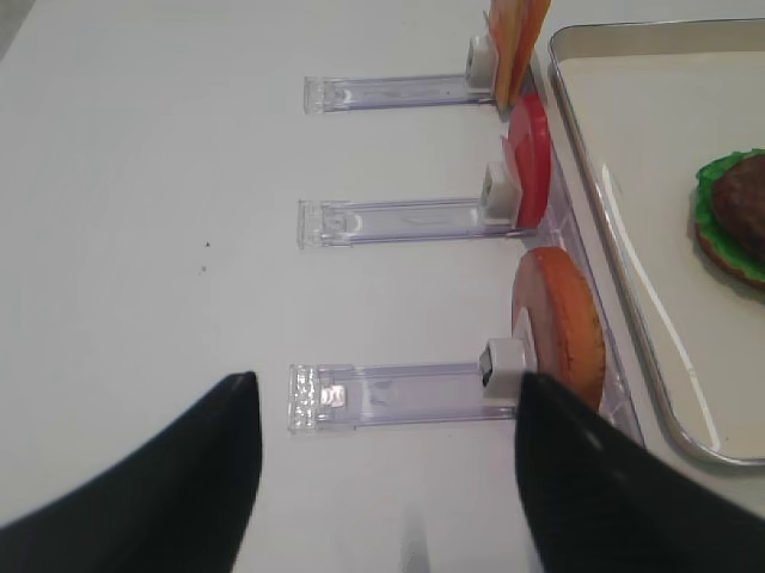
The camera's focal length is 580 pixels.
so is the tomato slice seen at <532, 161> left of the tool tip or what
No
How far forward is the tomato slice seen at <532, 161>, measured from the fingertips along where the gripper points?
Roughly 23.9 cm.
